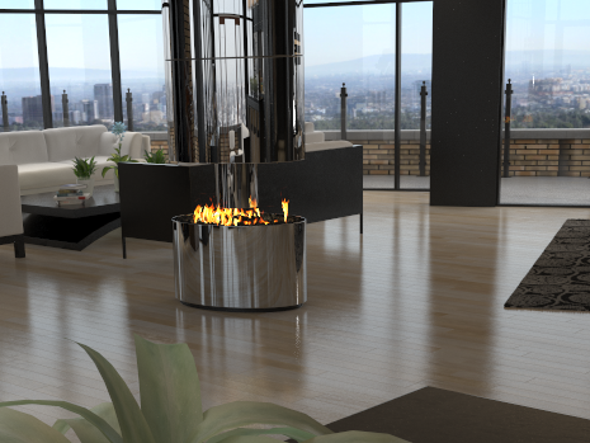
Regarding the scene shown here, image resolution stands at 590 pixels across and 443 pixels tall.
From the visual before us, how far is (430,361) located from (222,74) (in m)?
2.13

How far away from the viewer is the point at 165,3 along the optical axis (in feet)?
22.3

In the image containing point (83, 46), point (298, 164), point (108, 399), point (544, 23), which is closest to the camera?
point (108, 399)

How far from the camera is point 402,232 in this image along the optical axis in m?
9.81

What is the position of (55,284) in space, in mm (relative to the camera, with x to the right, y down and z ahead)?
(-1683, 439, 7809)

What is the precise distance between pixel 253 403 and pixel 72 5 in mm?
12093

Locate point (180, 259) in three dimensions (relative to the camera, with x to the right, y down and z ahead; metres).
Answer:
(-0.71, 0.23, 6.96)

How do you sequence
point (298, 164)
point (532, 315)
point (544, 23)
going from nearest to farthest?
1. point (532, 315)
2. point (298, 164)
3. point (544, 23)

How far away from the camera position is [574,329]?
620 cm

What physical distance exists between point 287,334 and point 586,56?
588cm

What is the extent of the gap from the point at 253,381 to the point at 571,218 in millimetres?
5686

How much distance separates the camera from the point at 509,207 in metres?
11.3

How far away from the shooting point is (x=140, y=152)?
11.9m

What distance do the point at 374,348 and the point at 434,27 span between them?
6.03 m

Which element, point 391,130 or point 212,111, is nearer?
point 212,111

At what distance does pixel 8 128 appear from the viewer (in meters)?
11.7

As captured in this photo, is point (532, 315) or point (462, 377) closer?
point (462, 377)

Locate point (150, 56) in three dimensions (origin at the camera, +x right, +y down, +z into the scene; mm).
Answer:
(-1665, -1867, 13171)

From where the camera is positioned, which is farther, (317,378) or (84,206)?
(84,206)

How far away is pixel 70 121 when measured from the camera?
1235cm

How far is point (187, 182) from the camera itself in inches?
325

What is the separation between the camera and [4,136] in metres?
11.3

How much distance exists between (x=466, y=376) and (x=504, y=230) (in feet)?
15.2
